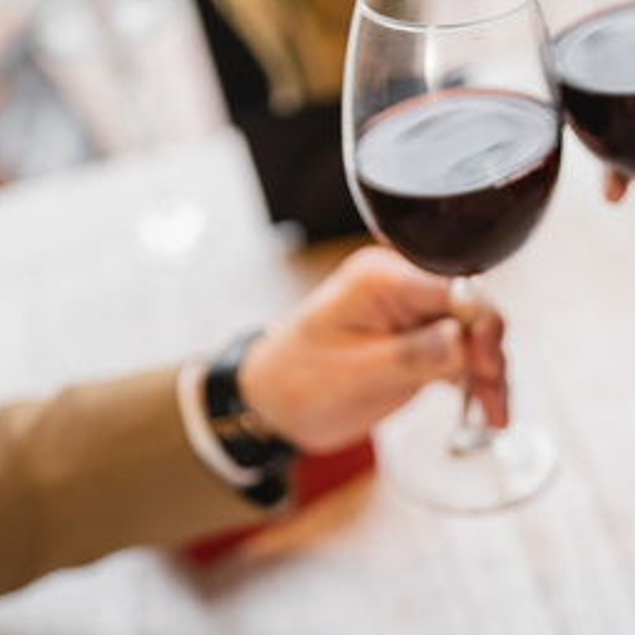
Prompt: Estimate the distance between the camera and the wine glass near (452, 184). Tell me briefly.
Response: Somewhere near 0.795m.

